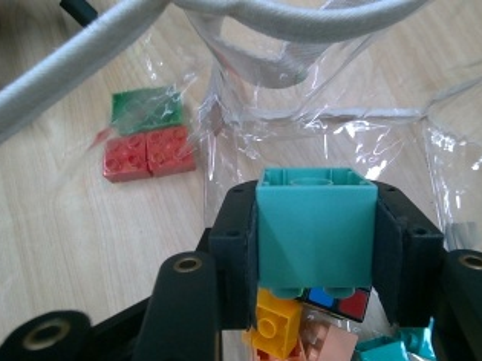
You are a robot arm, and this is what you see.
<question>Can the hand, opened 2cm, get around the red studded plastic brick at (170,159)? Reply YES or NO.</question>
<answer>NO.</answer>
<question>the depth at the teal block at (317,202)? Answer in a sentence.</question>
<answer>I'd estimate 8.9cm.</answer>
